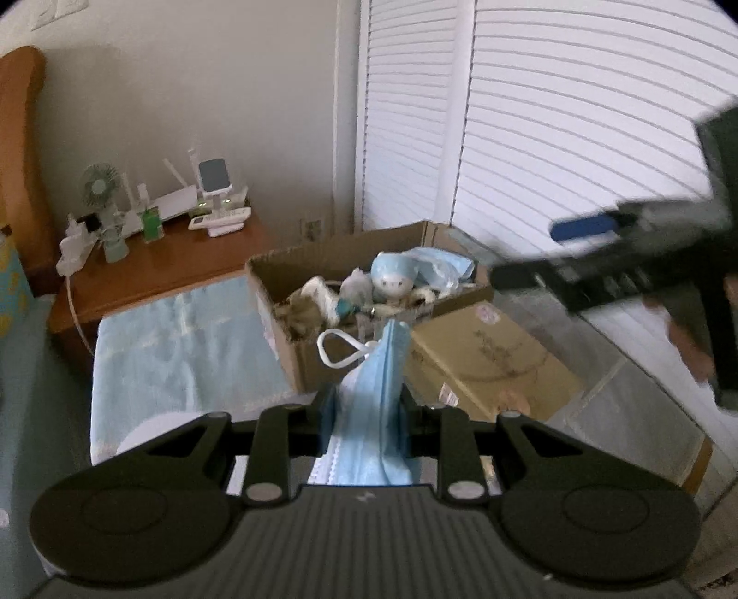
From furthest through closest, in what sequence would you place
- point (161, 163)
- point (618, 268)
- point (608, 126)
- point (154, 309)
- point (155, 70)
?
point (161, 163) > point (155, 70) > point (154, 309) > point (608, 126) > point (618, 268)

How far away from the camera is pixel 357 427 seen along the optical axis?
11.7 centimetres

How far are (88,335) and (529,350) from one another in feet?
2.210

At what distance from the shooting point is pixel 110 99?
0.544 m

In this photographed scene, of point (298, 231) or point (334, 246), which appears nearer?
point (334, 246)

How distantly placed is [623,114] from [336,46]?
792 millimetres

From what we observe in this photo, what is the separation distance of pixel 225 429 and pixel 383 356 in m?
0.069

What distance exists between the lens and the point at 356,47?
74.8cm

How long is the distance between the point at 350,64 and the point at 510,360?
2.968 ft

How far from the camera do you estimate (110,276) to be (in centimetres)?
53.5

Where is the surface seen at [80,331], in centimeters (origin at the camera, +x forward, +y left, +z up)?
(45.2, 50.8, -4.0)

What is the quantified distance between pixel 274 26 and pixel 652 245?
0.957 metres

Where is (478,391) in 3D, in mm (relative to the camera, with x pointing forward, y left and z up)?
(231, -79, -58)

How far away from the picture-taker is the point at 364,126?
863 millimetres

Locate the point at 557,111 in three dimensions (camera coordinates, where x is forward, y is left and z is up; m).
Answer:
(0.344, -0.249, 0.258)

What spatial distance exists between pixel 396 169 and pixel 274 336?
63.1 centimetres

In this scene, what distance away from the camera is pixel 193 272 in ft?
1.809

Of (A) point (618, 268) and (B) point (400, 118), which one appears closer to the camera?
(A) point (618, 268)

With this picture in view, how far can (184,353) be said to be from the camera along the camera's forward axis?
0.328m

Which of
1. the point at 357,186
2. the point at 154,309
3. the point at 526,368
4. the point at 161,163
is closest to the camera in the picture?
the point at 526,368

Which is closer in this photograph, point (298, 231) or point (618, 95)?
point (618, 95)

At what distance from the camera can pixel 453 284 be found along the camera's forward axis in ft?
1.134

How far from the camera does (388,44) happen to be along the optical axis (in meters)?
0.644
